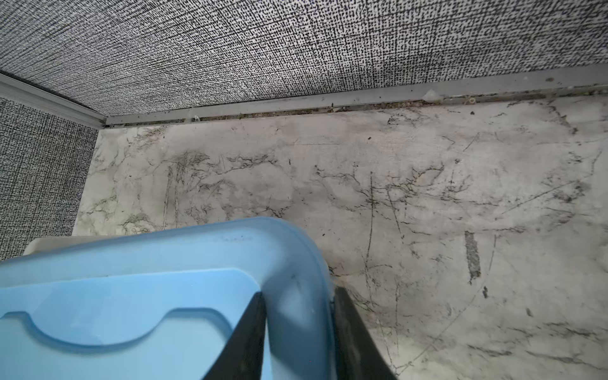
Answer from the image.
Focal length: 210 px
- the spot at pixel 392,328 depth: 0.223 metres.
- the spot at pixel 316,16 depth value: 0.224 metres.
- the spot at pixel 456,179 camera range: 0.222 metres.
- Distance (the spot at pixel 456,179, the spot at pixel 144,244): 0.278 metres.
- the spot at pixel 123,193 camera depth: 0.476 metres.
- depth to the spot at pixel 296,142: 0.311 metres.
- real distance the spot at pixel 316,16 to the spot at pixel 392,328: 0.317 metres.
